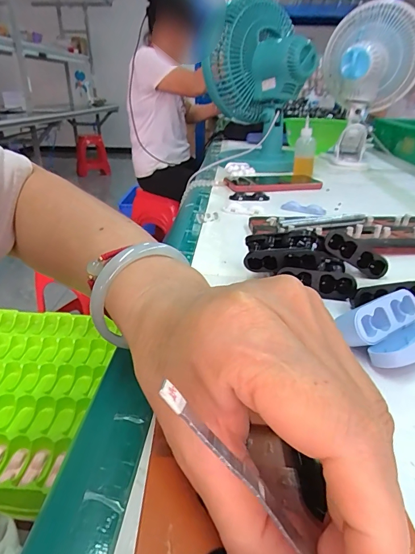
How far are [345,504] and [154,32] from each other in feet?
5.660

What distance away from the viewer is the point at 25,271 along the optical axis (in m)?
1.876

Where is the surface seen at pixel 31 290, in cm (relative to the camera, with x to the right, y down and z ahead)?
(-90.0, 6.8, 190.3)

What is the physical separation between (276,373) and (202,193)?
0.596 metres

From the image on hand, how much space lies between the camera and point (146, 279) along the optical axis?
177mm

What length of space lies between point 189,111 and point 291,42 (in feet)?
4.518

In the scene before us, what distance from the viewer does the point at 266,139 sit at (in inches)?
32.96

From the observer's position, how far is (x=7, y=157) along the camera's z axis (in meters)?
0.267

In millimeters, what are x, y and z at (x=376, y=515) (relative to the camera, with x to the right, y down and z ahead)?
(36, 51, 80)

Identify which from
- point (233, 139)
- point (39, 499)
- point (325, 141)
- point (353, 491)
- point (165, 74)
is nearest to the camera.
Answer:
point (353, 491)

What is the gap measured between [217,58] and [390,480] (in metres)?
0.846

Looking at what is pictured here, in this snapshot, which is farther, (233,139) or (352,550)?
(233,139)

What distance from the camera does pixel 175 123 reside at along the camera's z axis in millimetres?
1780

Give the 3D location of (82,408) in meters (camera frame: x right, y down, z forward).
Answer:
(-0.194, 0.204, 0.576)

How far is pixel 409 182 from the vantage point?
73.4 cm

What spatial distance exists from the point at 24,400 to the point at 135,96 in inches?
58.92

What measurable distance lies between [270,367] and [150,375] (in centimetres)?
5.6

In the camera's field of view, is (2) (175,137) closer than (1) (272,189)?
No

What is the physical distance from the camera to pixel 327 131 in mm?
1069

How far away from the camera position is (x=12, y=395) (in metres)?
0.586

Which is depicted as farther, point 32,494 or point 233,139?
point 233,139

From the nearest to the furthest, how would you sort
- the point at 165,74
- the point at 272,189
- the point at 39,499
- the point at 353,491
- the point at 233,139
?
the point at 353,491 < the point at 39,499 < the point at 272,189 < the point at 233,139 < the point at 165,74

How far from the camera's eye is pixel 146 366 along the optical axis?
0.444 feet
